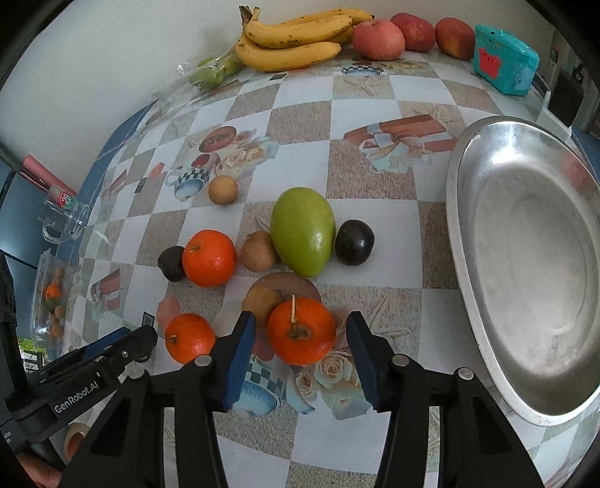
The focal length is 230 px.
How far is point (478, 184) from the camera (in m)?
0.125
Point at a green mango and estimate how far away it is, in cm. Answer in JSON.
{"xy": [303, 237], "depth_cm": 12.5}
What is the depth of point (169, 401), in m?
0.059
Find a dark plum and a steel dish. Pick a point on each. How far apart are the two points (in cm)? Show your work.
Dark plum: pixel (354, 242), depth ≈ 12.5 cm
Steel dish: pixel (469, 240), depth ≈ 11.6 cm
Difference across the image ≈ 7.6 cm
Depth difference = 12.5 - 11.6 = 0.9 cm
Total distance = sqrt(difference across the image^2 + depth difference^2) = sqrt(7.6^2 + 0.9^2) = 7.7 cm
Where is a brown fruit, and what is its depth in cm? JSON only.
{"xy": [263, 302], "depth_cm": 13.0}
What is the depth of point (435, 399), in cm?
5.7
